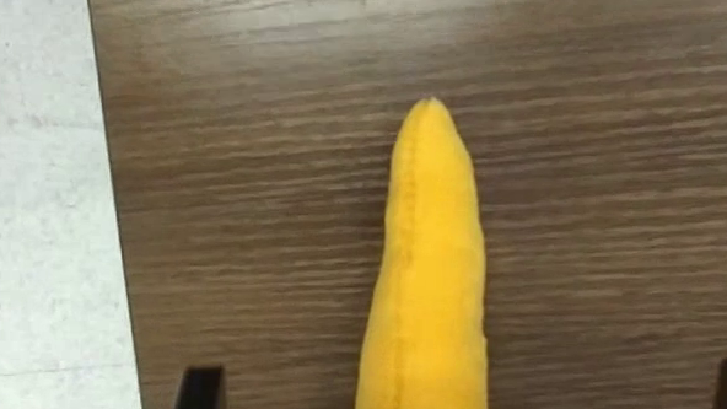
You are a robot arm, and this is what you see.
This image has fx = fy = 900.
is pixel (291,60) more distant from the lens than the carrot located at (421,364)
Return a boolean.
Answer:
true
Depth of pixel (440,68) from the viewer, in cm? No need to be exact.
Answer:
24 cm
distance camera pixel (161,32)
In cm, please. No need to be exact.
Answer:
25 cm
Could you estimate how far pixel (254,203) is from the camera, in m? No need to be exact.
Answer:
0.25 m
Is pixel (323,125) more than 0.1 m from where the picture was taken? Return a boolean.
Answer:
true
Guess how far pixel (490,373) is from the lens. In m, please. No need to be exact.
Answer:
0.25 m
